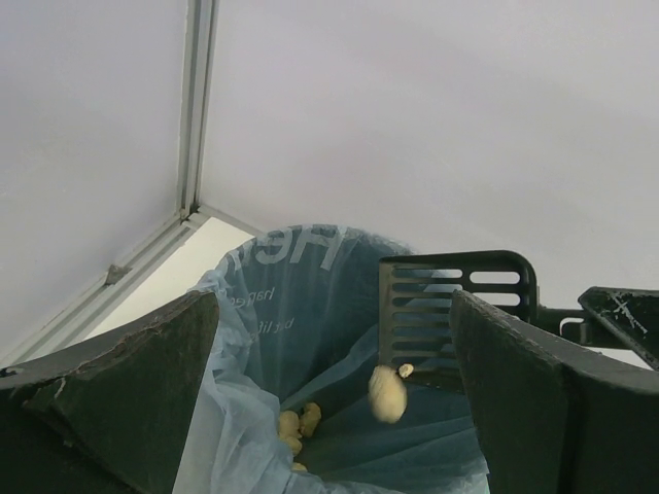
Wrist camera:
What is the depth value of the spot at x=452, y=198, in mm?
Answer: 607 millimetres
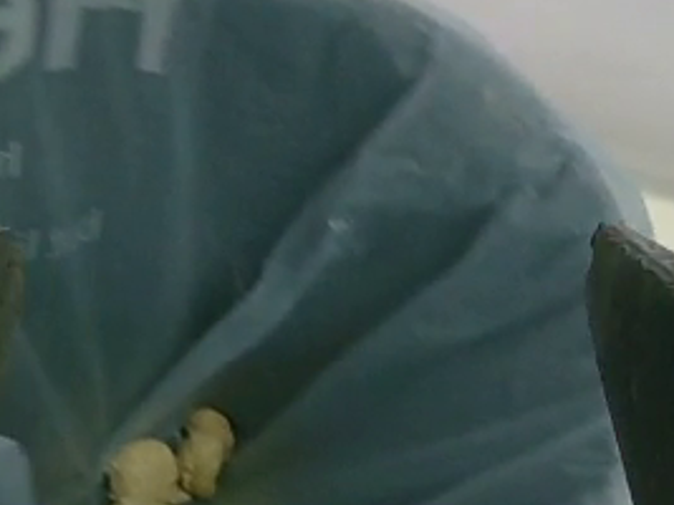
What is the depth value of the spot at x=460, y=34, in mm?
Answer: 332 millimetres
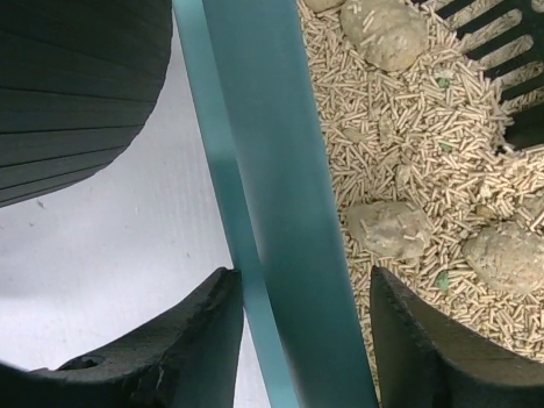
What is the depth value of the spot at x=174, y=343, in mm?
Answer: 84 millimetres
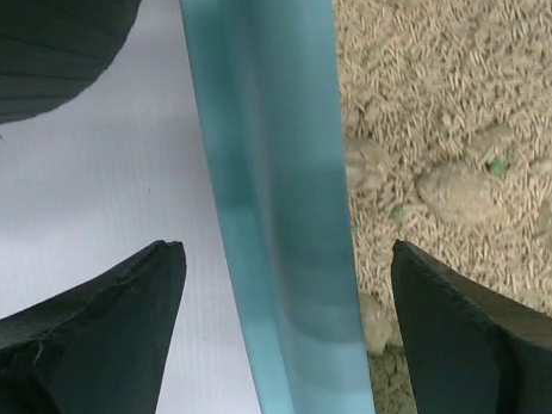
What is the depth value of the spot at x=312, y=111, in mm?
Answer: 108 millimetres
